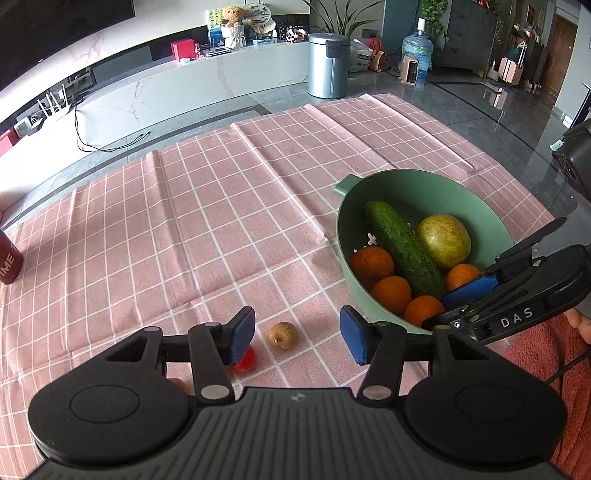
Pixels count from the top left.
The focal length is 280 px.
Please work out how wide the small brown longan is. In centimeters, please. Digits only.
2.8
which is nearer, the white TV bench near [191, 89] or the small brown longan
small brown longan
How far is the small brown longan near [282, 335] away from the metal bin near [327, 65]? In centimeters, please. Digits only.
157.8
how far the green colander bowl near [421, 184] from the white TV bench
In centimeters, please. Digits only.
155.7
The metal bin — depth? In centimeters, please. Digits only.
133.2
